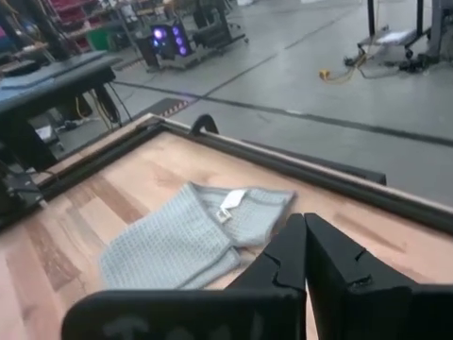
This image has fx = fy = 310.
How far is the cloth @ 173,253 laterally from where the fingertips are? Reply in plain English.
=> The left-right offset of the cloth @ 173,253 with respect to the end effector is 14.9 cm to the left.
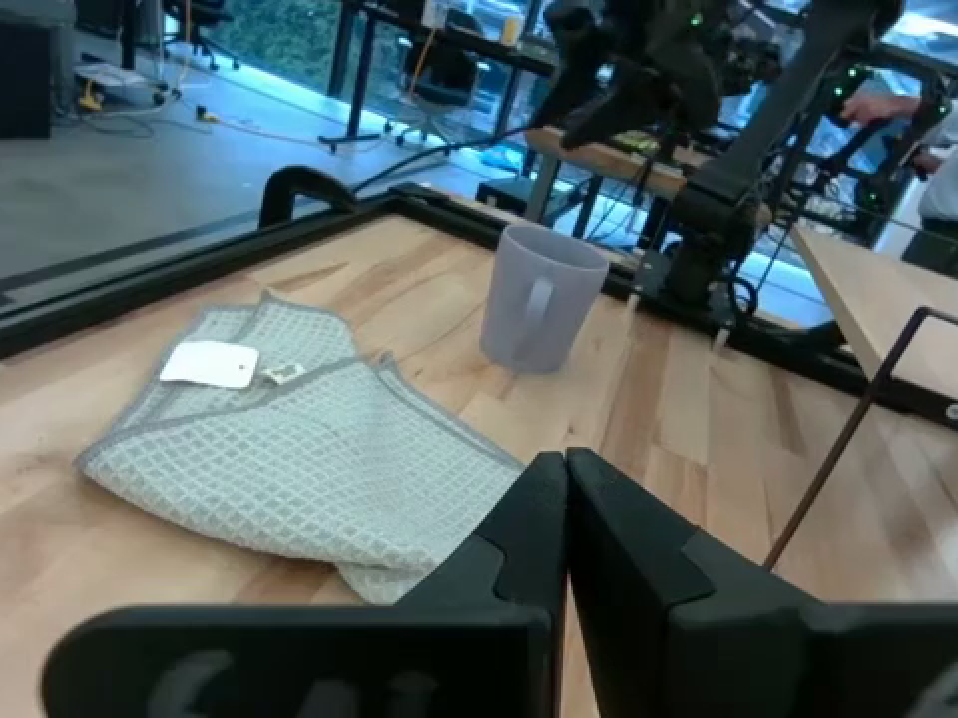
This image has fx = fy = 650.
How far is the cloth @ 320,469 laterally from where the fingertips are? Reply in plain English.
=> The left-right offset of the cloth @ 320,469 with respect to the end effector is 9.8 cm to the left.
